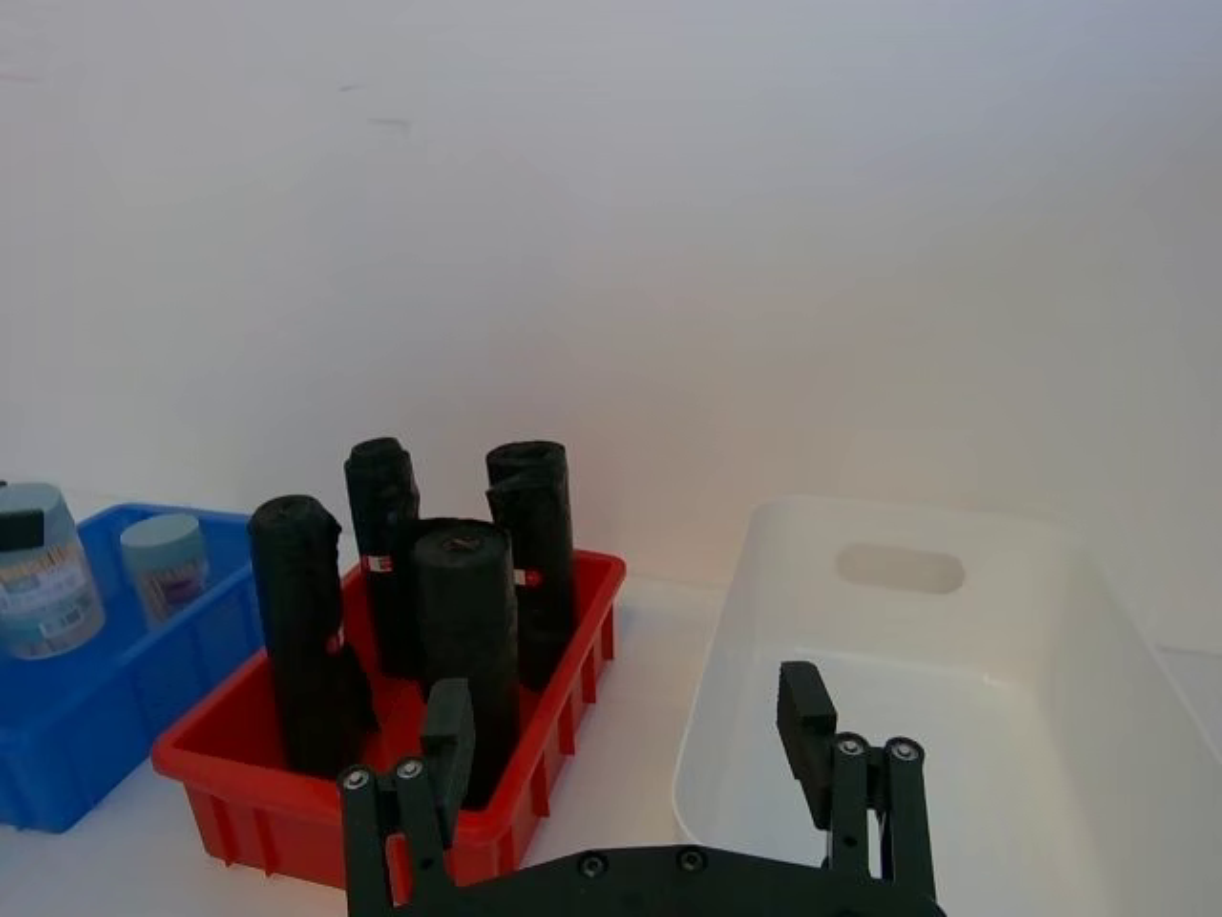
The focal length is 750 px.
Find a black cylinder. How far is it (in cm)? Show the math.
Position in the image: (325, 702)
Edge pixels: (265, 645), (342, 631)
Size in pixels = √((342 - 265)² + (645 - 631)²) = 78 px
True size ≈ 3.8 cm
Depth = focal length × true size / size in pixels = 750 × 3.8 / 78 = 36.5 cm
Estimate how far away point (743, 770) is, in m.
0.421
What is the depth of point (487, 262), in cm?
56.3
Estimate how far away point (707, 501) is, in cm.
58.7
